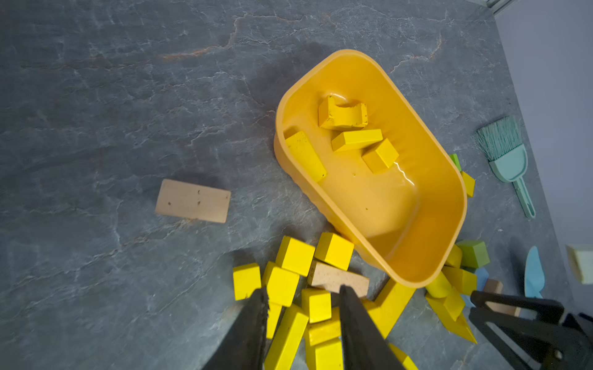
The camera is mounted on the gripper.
The fingertips would come level with the yellow building block near (334, 248) after a forward move of 11.1 cm.
Along the gripper's pointing direction, the orange-yellow plastic tub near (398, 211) lies ahead of the fingertips by 18.9 cm.
The red-cross yellow block near (246, 274) lies ahead of the gripper tips, along the gripper axis, by 7.9 cm.
Aligning the TCP with the red-cross yellow block near (246, 274) requires a shift to the left.
